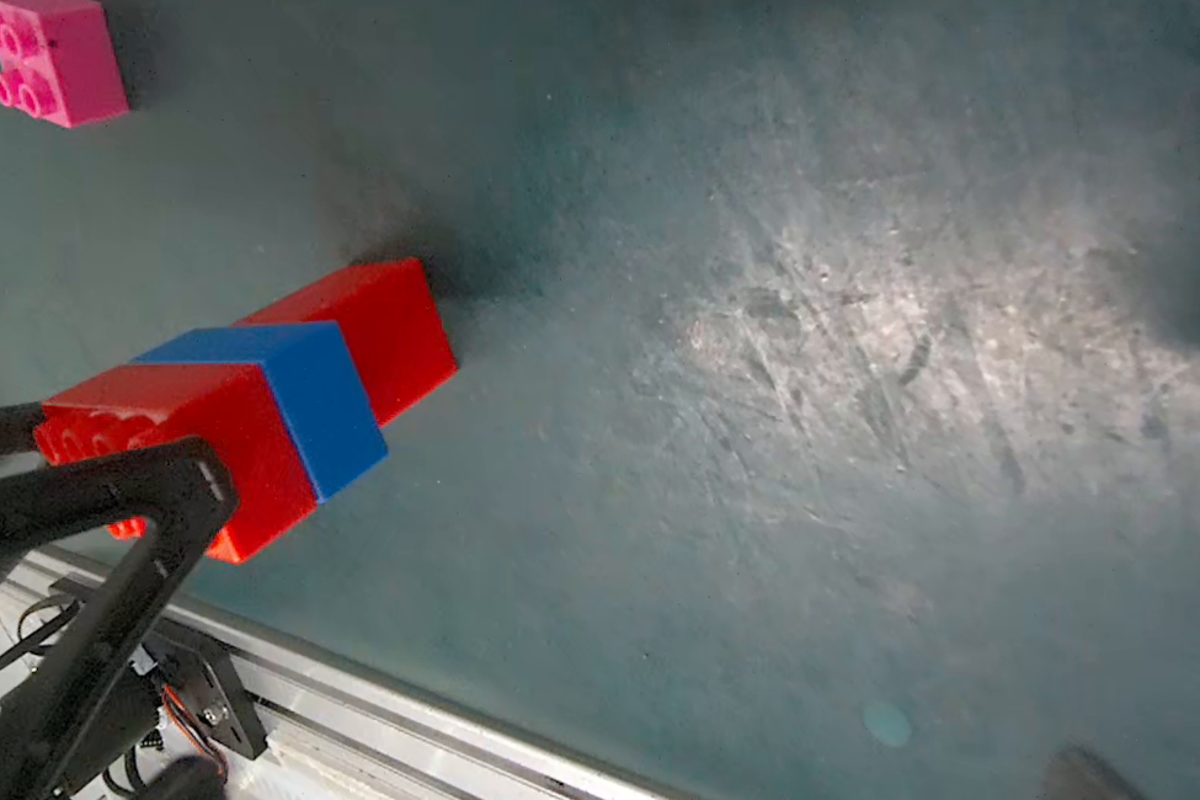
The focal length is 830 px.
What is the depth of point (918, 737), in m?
0.188
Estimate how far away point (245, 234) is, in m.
0.259
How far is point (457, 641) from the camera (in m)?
0.286
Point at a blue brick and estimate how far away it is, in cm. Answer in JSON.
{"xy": [302, 355], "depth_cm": 17.7}
